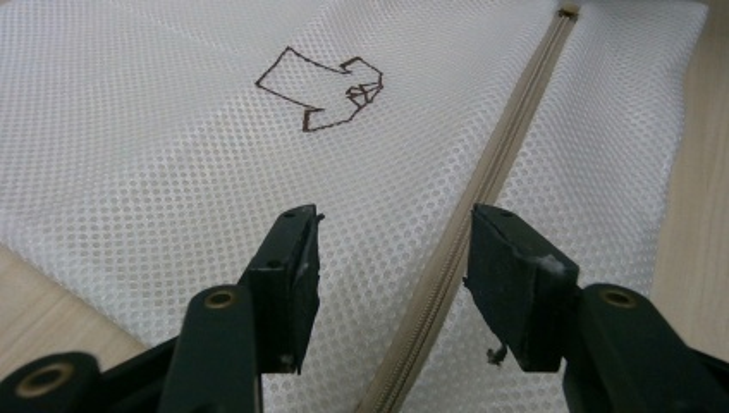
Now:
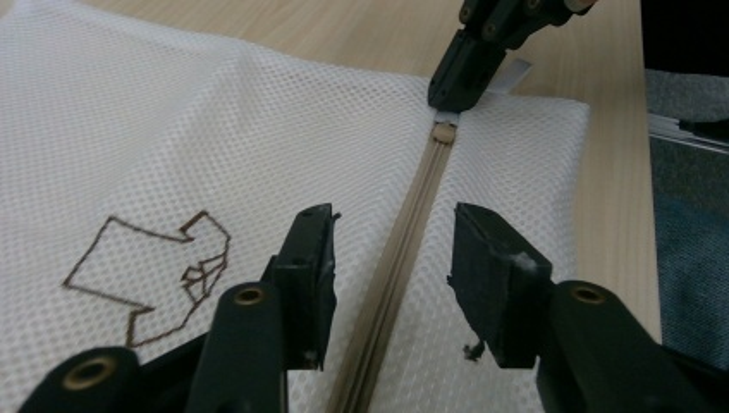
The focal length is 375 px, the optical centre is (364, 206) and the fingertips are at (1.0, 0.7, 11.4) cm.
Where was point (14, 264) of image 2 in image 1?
[215, 70]
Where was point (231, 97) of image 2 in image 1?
out of view
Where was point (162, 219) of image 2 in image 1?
[327, 56]
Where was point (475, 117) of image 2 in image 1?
[598, 4]
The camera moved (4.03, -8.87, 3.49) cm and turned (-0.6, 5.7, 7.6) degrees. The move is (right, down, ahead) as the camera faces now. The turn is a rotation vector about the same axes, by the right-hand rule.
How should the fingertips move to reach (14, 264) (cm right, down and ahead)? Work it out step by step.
In image 1: (215, 70)
Lens distortion: small
Without the rotation = (215, 70) rotated by (0.6, -5.7, -7.6) degrees = (151, 83)
Disparity in y = 83 - 264 = -181 px
Pixels from centre = 83 - 206 = -123 px
Depth = (focal length · move down - pixels from centre · move ahead) / disparity = (375 · (-8.87) - (-123) · 3.49) / (-181) = (-3326.25 - (-429.27)) / (-181) = -2896.98 / (-181) = 16.0 cm
Right of the camera ≈ -15.1 cm
Down from the camera ≈ 2.5 cm
Offset = (right, down, depth) - fingertips = (-15.1, 2.5, 16.0) - (1.0, 0.7, 11.4) = (-16.1, 1.8, 4.6) cm
Would the fingertips close on that exact spot? no
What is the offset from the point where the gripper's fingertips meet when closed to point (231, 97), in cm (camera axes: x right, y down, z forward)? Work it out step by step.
In image 1: out of view, so can't triangulate
Depth by eye ≈ 21.2 cm
Right of the camera = (x - centre x) · depth / focal length = (231 - 364) · 21.2 / 375 = -7.5 cm
Down from the camera = (y - centre y) · depth / focal length = (97 - 206) · 21.2 / 375 = -6.2 cm
Offset = (right, down, depth) - fingertips = (-7.5, -6.2, 21.2) - (1.0, 0.7, 11.4) = (-8.5, -6.9, 9.8) cm
Would the fingertips close on that exact spot? no
